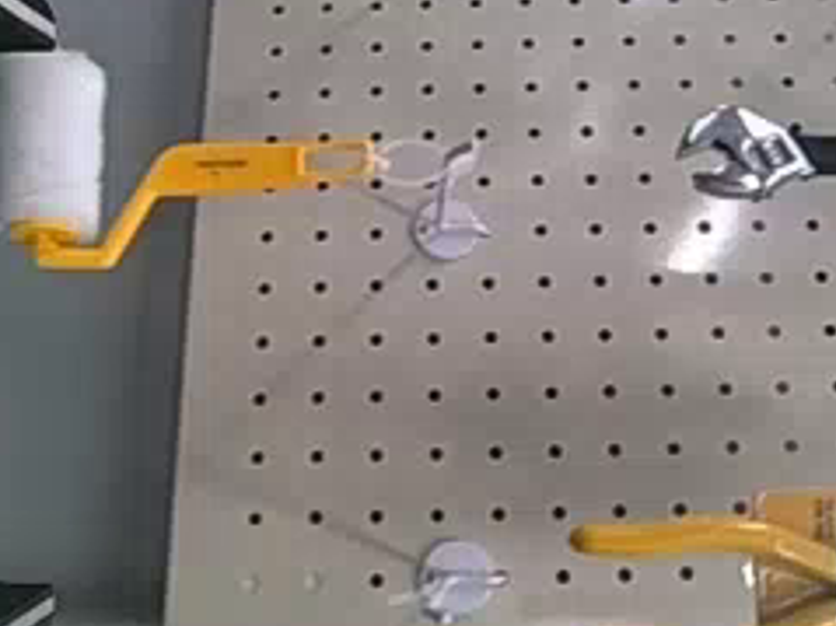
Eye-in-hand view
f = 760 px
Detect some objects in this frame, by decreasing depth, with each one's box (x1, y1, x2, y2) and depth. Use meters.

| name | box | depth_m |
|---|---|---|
| metal pegboard hook | [374, 140, 493, 262] | 0.393 |
| metal pegboard hook | [392, 539, 511, 626] | 0.348 |

